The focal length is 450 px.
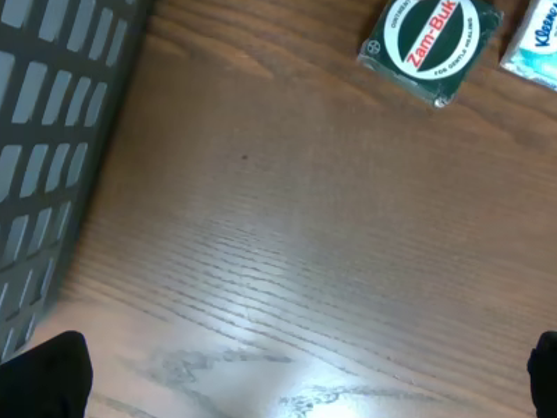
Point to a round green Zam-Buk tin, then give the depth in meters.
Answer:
(428, 35), 0.257 meters

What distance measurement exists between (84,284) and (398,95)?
0.254 metres

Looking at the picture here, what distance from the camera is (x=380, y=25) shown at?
0.262 meters

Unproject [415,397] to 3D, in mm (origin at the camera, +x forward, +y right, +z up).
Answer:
(311, 96, -131)

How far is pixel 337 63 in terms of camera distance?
29.1 centimetres

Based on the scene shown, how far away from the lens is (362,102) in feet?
0.959

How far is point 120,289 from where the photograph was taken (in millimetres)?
327

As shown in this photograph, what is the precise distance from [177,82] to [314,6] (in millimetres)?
103

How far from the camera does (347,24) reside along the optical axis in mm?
288

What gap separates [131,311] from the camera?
1.076 ft

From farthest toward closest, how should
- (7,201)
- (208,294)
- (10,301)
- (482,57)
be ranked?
(208,294), (482,57), (10,301), (7,201)

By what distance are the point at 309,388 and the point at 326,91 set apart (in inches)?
8.06

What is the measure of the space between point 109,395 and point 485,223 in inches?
11.50

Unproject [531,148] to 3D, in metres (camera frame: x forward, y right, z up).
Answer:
(0.283, 0.164, 0.039)

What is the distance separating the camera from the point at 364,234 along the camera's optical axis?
0.992 feet

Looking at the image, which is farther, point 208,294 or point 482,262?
point 208,294

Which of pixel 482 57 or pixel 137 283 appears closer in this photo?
pixel 482 57

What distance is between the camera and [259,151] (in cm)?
30.4
